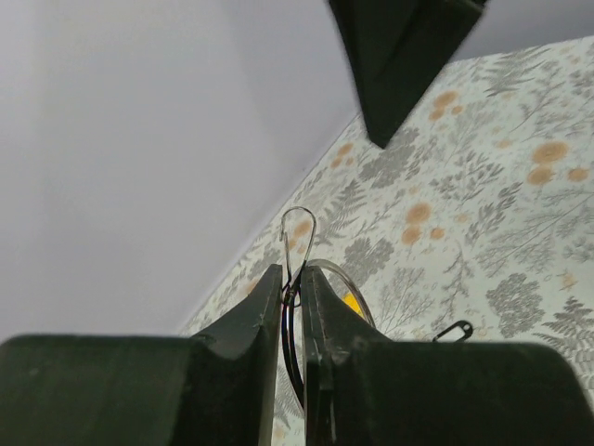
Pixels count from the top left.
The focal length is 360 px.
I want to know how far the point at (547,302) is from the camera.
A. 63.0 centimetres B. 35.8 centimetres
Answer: B
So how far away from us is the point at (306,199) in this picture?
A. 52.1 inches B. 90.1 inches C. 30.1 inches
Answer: C
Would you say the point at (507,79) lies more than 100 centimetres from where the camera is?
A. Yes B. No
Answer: B
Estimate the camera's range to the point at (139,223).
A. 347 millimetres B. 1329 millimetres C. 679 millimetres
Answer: C
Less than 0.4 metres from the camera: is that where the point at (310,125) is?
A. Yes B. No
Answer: B
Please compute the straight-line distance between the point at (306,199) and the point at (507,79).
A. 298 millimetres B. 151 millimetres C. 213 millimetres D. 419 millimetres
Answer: D
